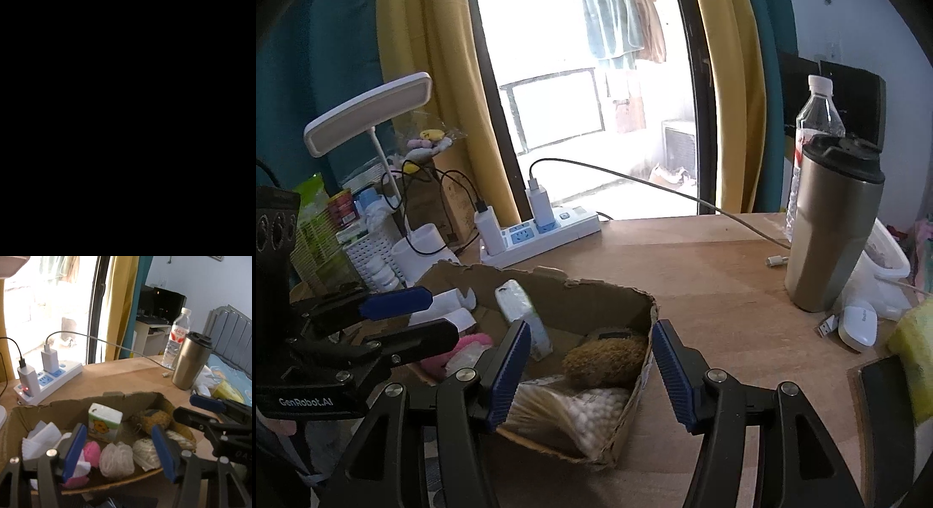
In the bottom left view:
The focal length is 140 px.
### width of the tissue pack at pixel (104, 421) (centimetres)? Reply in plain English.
Maybe 5 centimetres.

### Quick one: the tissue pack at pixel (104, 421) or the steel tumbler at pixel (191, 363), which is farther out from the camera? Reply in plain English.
It's the steel tumbler.

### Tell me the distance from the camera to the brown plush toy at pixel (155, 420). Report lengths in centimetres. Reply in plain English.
It's about 21 centimetres away.

